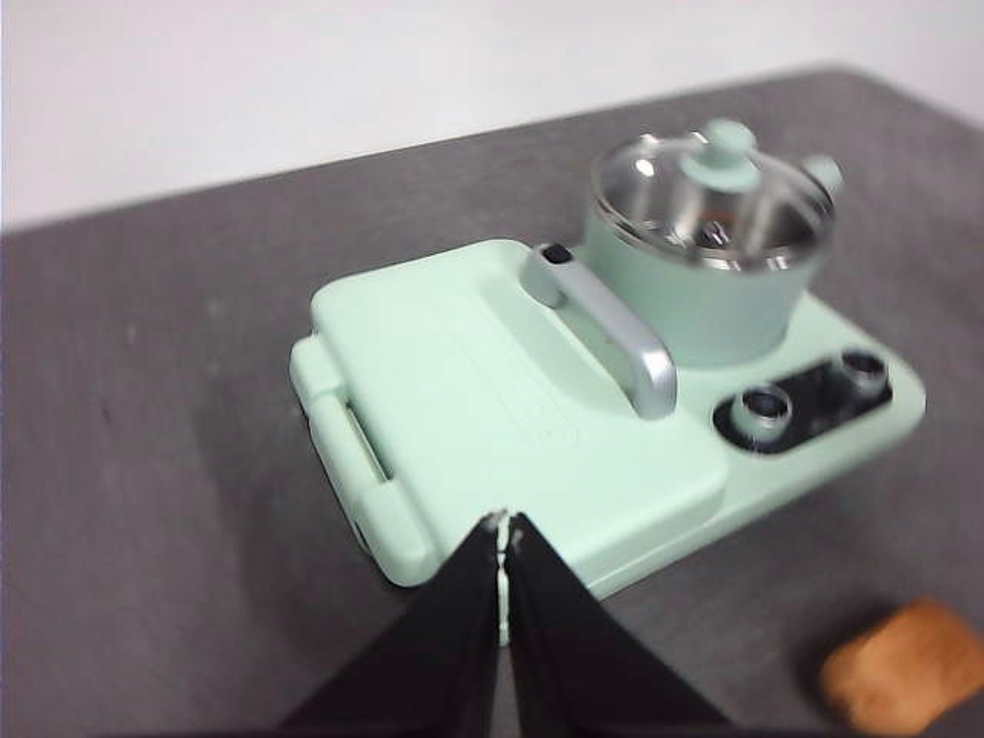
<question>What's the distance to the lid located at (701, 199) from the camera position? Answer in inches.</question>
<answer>Its depth is about 17.6in.</answer>
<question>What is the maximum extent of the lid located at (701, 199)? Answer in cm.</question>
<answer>About 15.8cm, I think.</answer>
